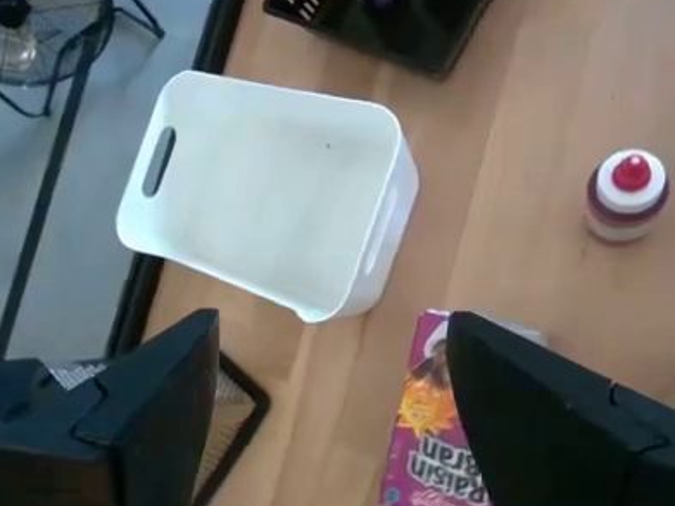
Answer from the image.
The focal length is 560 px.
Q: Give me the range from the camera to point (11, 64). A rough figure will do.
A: I'd estimate 157 cm.
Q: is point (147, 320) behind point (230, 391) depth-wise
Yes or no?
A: yes
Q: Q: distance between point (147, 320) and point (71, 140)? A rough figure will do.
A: My estimate is 152 cm.
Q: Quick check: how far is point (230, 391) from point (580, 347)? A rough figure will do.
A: approx 23 cm
